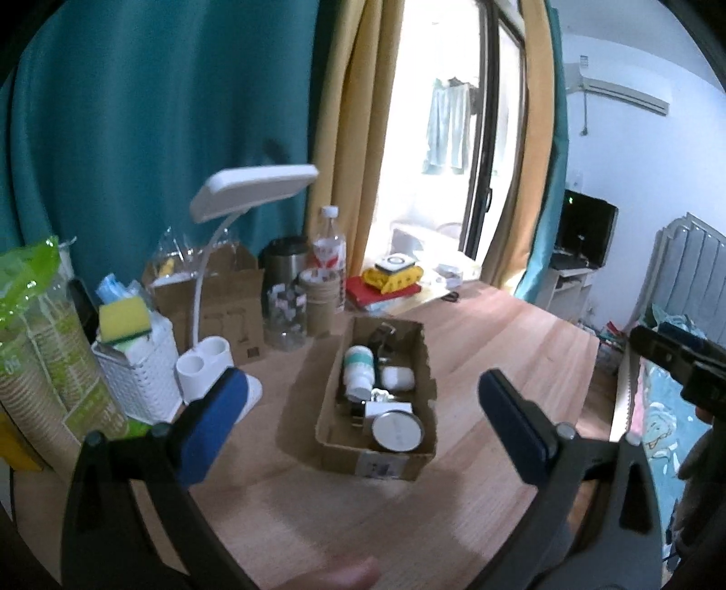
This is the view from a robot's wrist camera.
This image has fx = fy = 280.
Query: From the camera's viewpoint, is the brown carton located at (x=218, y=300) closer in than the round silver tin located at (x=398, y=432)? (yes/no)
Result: No.
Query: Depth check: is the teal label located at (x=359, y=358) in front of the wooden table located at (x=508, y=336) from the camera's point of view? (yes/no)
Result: Yes.
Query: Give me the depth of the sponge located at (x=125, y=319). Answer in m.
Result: It's about 0.232 m away.
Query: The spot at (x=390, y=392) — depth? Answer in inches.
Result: Depth: 15.3 in.
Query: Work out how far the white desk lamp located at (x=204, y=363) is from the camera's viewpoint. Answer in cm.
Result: 31.4 cm.
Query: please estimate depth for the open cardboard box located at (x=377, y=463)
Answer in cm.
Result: Somewhere near 25.0 cm.
